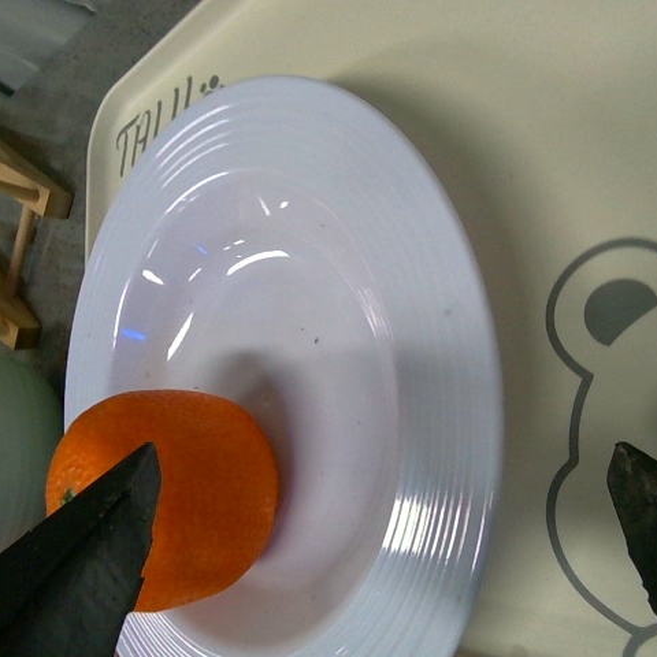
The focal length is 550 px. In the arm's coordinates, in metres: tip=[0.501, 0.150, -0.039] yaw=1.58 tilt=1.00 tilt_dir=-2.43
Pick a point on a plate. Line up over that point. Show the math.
Plate: pixel (282, 266)
Spot straight below the gripper: (448, 454)
Error right in the picture ≈ -0.080 m
Error up in the picture ≈ 0.064 m
Picture right, in the arm's axes = (cos(yaw), sin(yaw)) = (cos(1.58), sin(1.58)) = (-0.009, 1.000)
Picture up, in the arm's axes = (-sin(yaw), cos(yaw)) = (-1.000, -0.009)
Move = error right × picture right + error up × picture up = -0.080 × (-0.009, 1.000) + 0.064 × (-1.000, -0.009) = (-0.063, -0.081) m
New position = tip + move = (0.501, 0.150) + (-0.063, -0.081) = (0.438, 0.069) m
Length of the move = √((-0.063)² + (-0.081)²) = 0.103 m
Lined up already (within 0.02 m)? 0.103 ≥ 0.02, so no
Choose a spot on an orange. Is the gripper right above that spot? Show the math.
Orange: pixel (219, 489)
Spot straight below the gripper: (448, 454)
Error right in the picture ≈ -0.074 m
Error up in the picture ≈ -0.012 m
Picture right, in the arm's axes = (cos(yaw), sin(yaw)) = (cos(1.58), sin(1.58)) = (-0.009, 1.000)
Picture up, in the arm's axes = (-sin(yaw), cos(yaw)) = (-1.000, -0.009)
Move = error right × picture right + error up × picture up = -0.074 × (-0.009, 1.000) + (-0.012) × (-1.000, -0.009) = (0.013, -0.074) m
New position = tip + move = (0.501, 0.150) + (0.013, -0.074) = (0.514, 0.076) m
Length of the move = √(0.013² + (-0.074)²) = 0.075 m
Lined up (within 0.02 m)? 0.075 ≥ 0.02, so no
